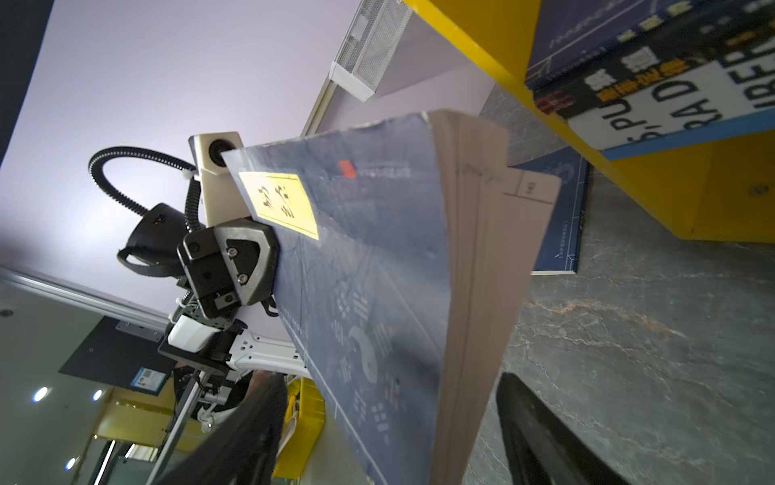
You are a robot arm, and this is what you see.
1. Answer with one object name: which is farther from the gripper's fingertips, the yellow label or the top book seen at (x=402, y=214)?
yellow label
2. Getting the dark navy book seen at (x=563, y=164) to the yellow label means moving it which way on screen, right or left?
left
3. camera-relative depth of the yellow label versus the dark navy book seen at (x=563, y=164): farther or closer?
closer
